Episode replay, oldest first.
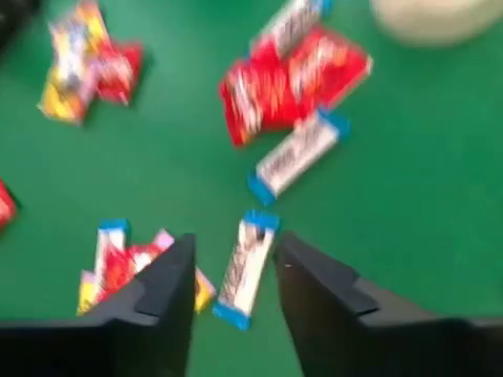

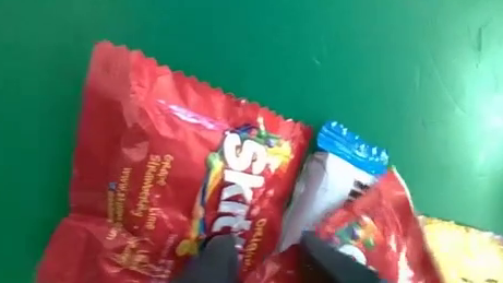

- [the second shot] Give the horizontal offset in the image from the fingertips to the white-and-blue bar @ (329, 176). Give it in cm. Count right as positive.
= +2.0
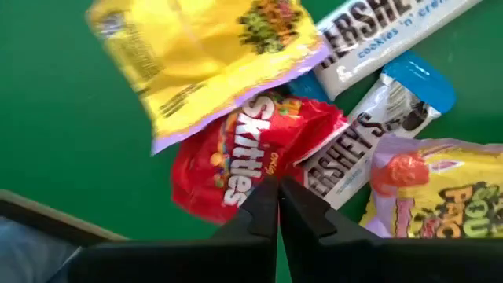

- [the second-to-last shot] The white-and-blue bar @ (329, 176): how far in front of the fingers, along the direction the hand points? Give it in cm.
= 1.5
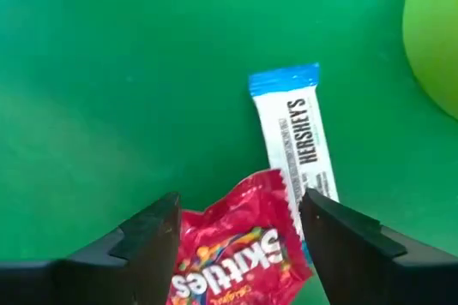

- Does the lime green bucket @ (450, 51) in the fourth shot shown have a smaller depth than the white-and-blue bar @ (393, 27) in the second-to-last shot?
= No
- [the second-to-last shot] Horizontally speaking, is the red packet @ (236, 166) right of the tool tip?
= No
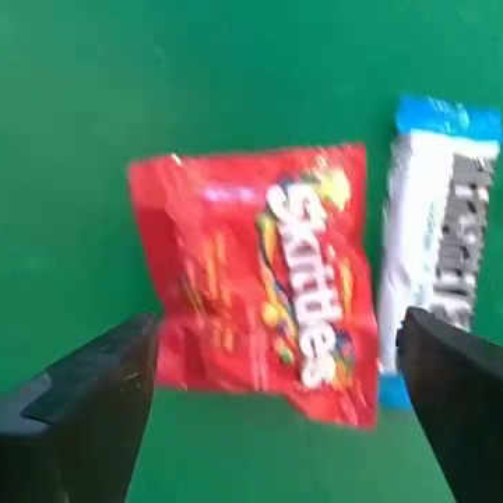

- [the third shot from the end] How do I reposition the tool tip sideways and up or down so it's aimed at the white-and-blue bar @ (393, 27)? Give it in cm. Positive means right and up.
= (+4.1, +6.2)
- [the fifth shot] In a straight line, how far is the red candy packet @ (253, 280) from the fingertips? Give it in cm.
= 2.3
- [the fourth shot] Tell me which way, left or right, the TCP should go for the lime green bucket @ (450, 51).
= right
